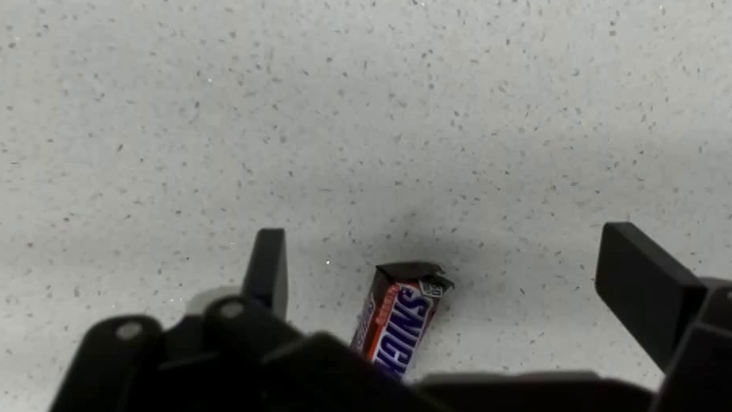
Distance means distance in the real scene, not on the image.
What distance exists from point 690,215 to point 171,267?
10.25 inches

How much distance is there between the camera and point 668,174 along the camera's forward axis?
296 millimetres

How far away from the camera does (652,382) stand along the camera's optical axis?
0.335m

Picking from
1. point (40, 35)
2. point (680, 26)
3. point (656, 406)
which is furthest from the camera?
point (680, 26)

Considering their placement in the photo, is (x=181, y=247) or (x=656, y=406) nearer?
(x=656, y=406)

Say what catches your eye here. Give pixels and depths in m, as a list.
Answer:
- candy bar (404, 316): 0.274 m

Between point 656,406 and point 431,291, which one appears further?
point 431,291

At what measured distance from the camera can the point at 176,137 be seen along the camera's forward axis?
25.8 cm

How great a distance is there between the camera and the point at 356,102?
0.264 m

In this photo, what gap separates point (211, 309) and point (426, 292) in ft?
0.573

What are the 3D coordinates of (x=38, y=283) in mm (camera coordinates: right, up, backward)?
(-156, -37, -271)

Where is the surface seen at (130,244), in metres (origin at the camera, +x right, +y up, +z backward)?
(-0.112, -0.018, -0.271)

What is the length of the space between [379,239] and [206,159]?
0.301ft

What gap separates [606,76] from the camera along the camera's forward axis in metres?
0.276

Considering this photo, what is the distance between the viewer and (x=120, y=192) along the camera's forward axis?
0.861 ft

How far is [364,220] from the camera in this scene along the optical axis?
0.927 feet

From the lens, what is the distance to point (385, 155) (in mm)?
274

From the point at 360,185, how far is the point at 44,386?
0.618 ft
